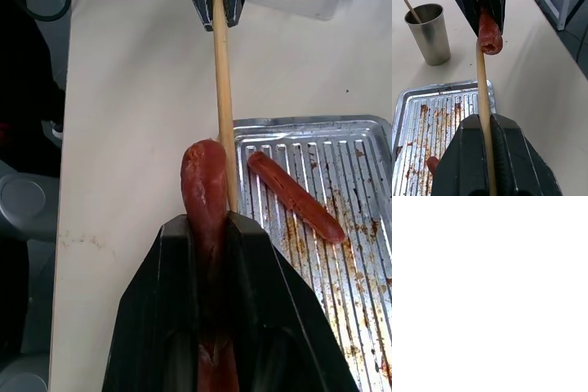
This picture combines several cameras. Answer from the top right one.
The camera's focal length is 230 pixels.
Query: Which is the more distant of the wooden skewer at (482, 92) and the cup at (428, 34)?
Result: the cup
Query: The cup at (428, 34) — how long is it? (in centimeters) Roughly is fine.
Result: about 10 centimeters
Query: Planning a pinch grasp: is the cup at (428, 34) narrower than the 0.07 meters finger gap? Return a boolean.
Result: true
